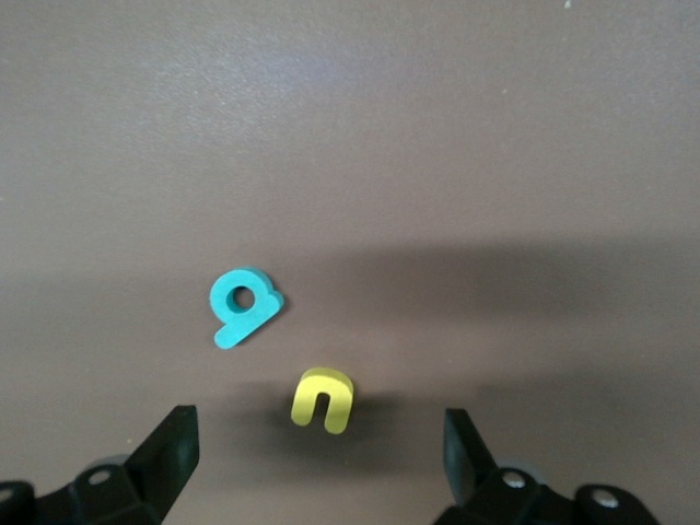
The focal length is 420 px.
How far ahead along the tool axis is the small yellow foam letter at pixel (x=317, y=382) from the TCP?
0.7 centimeters.
